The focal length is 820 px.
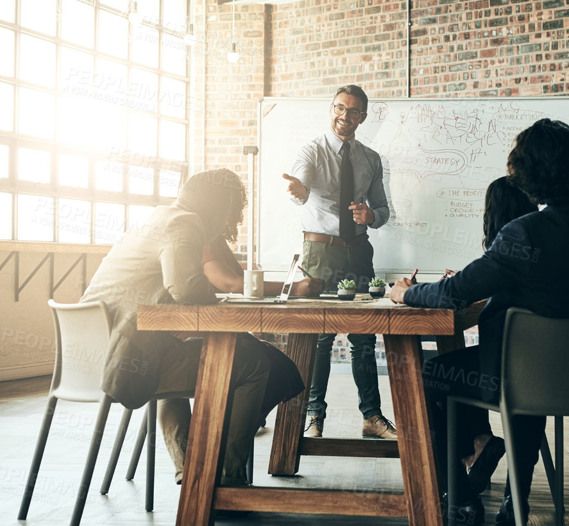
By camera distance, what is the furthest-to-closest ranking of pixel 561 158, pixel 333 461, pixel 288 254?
1. pixel 288 254
2. pixel 333 461
3. pixel 561 158

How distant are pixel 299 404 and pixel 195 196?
991 millimetres

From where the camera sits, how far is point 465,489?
2821 mm

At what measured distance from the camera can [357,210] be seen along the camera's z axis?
3.99 metres

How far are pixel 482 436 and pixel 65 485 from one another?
166 cm

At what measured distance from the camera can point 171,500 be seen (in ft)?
10.4

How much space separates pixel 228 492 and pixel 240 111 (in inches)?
213

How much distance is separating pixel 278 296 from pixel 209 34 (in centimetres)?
519

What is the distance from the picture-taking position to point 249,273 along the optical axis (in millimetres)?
2898

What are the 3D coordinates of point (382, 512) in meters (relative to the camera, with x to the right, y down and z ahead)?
(0.31, 0.79, 2.62)

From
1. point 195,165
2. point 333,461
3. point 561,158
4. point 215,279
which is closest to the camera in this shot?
point 561,158

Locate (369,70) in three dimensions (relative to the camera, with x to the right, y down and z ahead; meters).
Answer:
(0.75, -1.69, 7.08)

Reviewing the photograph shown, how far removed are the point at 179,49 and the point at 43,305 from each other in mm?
2866

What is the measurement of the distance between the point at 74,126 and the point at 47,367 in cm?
196

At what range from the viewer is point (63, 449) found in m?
4.02

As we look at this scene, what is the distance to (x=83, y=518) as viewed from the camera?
2945 millimetres

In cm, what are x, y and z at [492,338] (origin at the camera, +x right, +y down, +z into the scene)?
(66, 24, 256)

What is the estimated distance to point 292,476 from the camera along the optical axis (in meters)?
3.46

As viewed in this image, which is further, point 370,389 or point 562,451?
point 370,389

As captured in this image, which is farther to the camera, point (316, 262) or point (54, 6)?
point (54, 6)

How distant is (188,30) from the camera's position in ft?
23.3

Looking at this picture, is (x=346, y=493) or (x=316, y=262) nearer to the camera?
(x=346, y=493)

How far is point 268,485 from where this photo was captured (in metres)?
3.34
